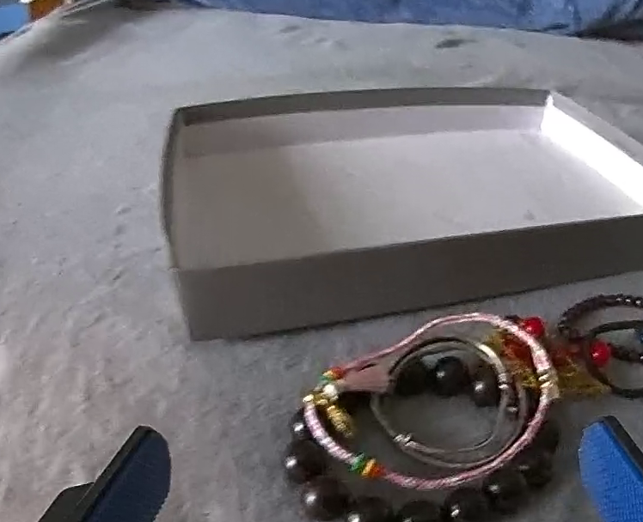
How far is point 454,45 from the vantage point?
0.651 meters

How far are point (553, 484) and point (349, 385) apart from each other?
0.247 ft

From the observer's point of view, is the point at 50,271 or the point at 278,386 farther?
the point at 50,271

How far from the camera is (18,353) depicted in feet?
0.655

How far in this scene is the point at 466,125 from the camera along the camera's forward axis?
381 millimetres

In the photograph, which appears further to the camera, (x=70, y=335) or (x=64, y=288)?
(x=64, y=288)

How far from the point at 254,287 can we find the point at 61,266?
123 millimetres

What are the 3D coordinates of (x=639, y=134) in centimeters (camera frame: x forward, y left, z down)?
(43.3, -30.1, -12.6)

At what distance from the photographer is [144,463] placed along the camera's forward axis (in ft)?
0.333

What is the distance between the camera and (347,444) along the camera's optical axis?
16.7 centimetres

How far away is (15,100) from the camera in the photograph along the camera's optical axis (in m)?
0.459

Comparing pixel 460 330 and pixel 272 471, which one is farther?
pixel 460 330

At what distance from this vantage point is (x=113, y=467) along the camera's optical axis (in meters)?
0.092

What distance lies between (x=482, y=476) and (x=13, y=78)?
600mm

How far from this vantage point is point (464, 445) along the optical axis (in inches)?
6.54

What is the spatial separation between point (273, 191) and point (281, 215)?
2.9 cm

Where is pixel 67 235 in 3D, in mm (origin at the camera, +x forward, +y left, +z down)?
(270, 141, -15)

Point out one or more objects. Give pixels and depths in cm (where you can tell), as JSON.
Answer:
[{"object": "shallow grey tray", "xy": [462, 267], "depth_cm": 21.0}, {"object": "dark bead bracelet", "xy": [419, 512]}]
